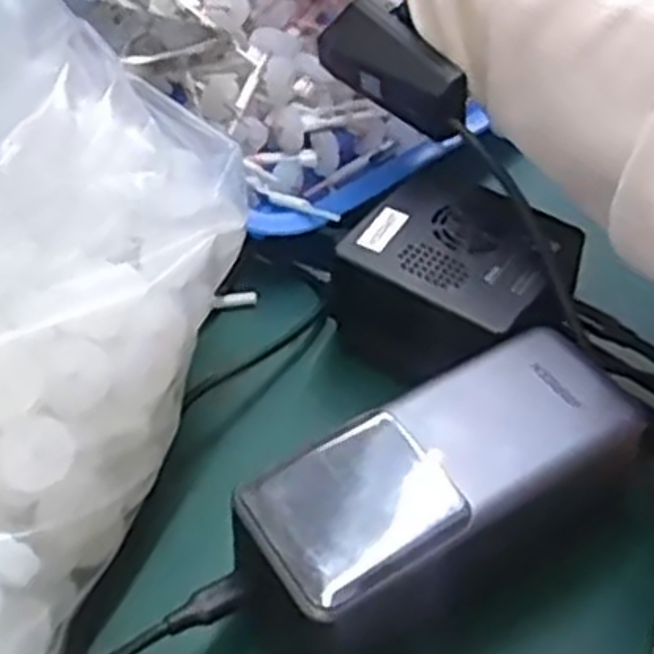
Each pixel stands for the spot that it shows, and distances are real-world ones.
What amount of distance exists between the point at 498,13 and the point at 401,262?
3.97 inches

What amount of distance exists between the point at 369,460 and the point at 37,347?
0.10 metres

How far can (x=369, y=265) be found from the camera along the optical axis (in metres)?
0.37

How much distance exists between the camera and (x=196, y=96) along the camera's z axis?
44.8cm

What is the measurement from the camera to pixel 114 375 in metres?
0.31

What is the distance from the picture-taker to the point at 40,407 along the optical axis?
0.29 meters

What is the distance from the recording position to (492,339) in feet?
1.16

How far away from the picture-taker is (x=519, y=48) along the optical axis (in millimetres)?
348

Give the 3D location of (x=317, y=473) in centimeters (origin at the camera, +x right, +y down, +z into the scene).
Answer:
(-0.2, 4.2, 30.7)

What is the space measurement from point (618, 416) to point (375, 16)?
0.20 meters

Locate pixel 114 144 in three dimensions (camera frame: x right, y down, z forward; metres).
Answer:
(-0.074, -0.064, 0.346)

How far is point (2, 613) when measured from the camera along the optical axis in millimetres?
286

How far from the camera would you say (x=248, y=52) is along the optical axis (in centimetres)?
46.4

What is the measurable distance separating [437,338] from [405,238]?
42mm

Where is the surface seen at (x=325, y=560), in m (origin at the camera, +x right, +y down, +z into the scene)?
(0.000, 0.063, 0.287)

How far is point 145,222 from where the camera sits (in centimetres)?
34.8

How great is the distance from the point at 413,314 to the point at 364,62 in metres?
0.11
